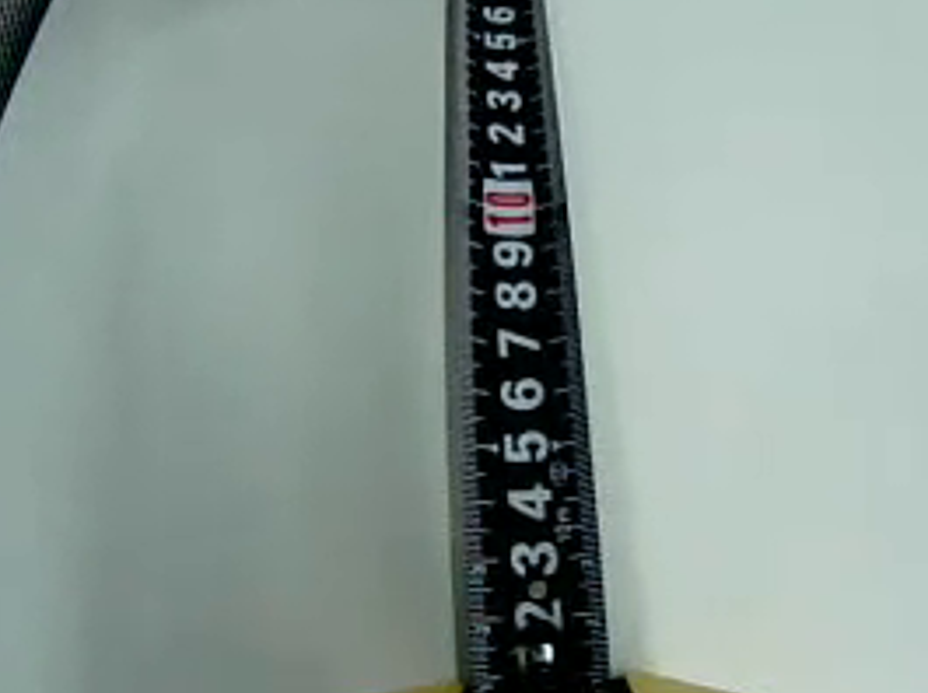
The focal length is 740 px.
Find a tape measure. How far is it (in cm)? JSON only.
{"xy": [534, 593], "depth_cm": 11.8}
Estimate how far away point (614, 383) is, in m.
0.150
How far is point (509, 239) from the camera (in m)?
0.143
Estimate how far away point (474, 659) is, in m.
0.113
